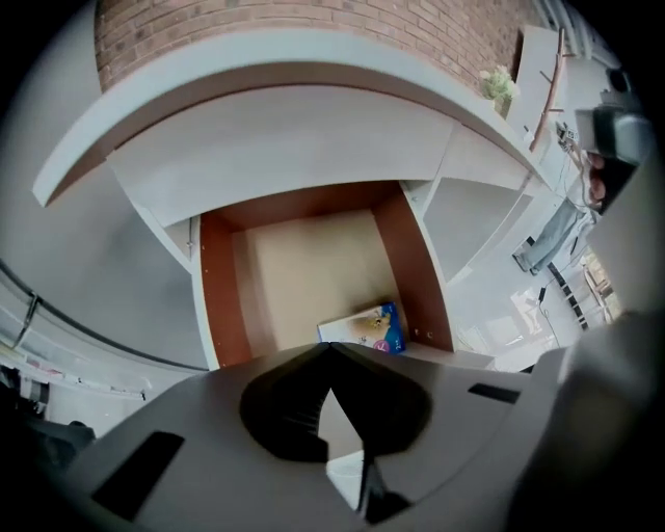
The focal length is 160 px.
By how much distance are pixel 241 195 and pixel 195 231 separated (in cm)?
9.3

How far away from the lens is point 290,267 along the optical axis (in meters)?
0.255

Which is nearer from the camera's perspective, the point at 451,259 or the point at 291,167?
the point at 291,167

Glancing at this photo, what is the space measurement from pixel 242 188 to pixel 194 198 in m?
0.040

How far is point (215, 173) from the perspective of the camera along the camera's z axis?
8.8 centimetres

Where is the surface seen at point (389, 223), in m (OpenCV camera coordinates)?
(0.101, -0.074, 0.255)

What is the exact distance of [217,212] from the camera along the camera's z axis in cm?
19.3

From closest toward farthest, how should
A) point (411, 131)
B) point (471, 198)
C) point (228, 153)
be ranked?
point (228, 153), point (411, 131), point (471, 198)

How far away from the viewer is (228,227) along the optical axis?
0.234 metres

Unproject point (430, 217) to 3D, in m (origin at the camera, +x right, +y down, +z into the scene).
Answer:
(0.290, -0.143, 0.397)

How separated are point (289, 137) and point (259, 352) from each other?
276mm

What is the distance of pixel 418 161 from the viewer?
0.138m

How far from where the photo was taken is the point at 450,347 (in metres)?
0.169

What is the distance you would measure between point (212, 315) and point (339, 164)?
7.92 inches

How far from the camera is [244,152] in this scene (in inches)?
3.40

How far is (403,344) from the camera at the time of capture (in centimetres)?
22.9

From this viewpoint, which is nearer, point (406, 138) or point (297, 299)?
point (406, 138)

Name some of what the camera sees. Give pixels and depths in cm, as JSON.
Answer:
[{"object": "open drawer", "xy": [213, 302], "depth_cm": 15.7}, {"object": "small blue-and-white packet", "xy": [364, 326], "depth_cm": 22.9}]
